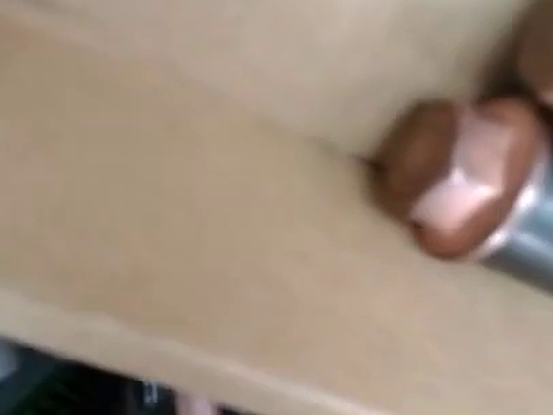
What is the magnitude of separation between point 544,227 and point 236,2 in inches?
1.80

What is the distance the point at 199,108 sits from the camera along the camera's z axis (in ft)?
0.263

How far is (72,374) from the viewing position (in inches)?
3.88

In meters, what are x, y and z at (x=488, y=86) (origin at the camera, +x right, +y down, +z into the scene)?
(0.027, -0.016, 0.084)

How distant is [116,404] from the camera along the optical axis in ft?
0.311

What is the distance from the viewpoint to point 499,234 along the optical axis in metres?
0.072

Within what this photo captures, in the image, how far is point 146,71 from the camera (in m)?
0.080

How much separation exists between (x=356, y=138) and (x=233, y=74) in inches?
0.77

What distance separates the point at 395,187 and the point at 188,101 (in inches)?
1.12

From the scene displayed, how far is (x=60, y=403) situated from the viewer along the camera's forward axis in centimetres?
9.3

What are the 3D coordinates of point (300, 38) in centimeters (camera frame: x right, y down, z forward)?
(0.3, -2.1, 8.0)

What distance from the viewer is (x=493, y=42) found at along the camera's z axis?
0.080 m

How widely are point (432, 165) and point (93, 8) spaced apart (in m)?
0.045

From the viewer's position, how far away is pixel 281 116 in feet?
0.283

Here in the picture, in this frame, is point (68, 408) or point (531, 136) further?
point (68, 408)

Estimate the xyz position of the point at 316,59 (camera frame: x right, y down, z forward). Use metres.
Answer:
(0.005, -0.019, 0.082)

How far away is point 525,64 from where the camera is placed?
0.076 metres

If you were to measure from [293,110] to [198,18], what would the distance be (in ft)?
0.058
